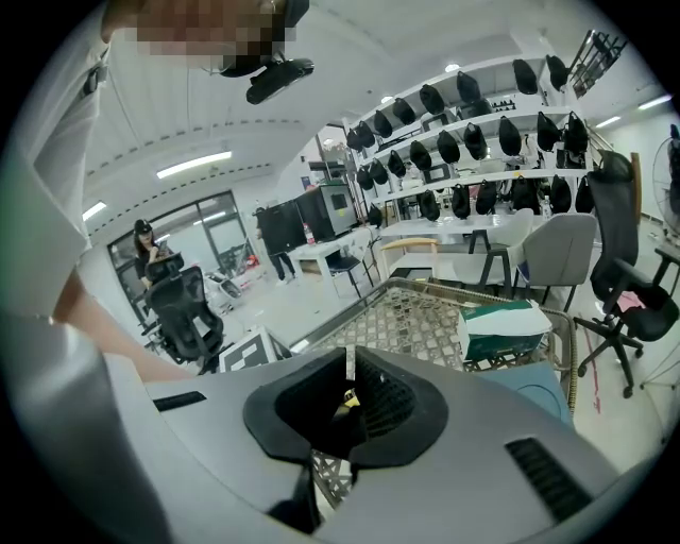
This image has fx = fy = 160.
The surface at (270,326) has a depth from the camera of 6.1 feet.
The surface at (257,242) and the surface at (411,204) sit about 15.0 feet from each other.
Seen from the camera, the surface at (411,204) lies at a depth of 14.8 feet.
The distance between the camera and the surface at (462,338) comes out to 0.9 feet.
